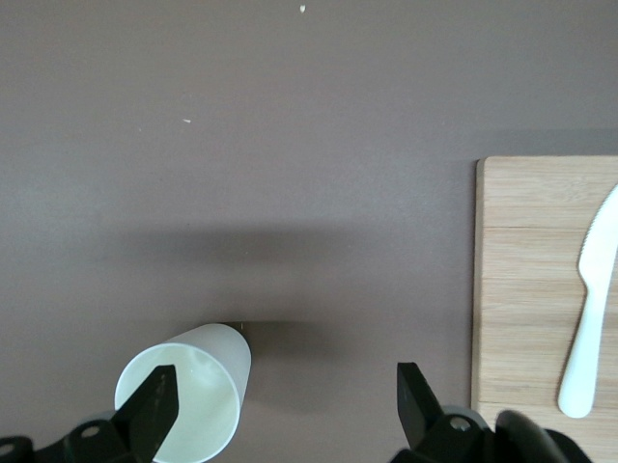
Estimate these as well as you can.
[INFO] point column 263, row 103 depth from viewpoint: 0.294 metres
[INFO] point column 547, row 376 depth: 0.273 metres
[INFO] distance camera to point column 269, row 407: 0.299 metres
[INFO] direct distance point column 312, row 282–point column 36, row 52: 0.293 metres
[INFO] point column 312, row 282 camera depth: 0.296 metres
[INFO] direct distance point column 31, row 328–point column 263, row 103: 0.267 metres
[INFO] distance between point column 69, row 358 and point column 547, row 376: 0.377 metres
